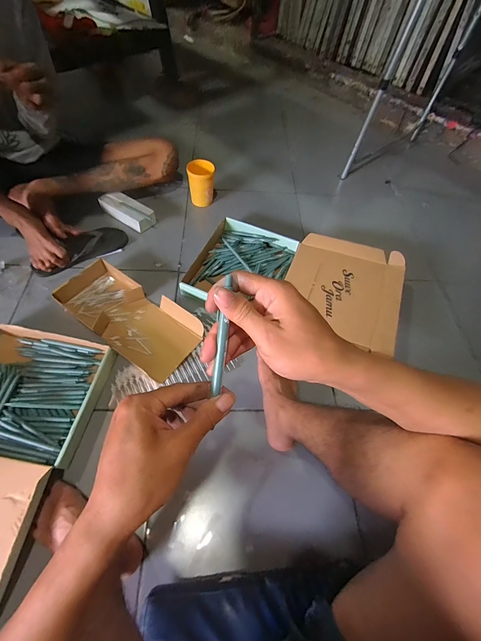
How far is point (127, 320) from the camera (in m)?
0.73
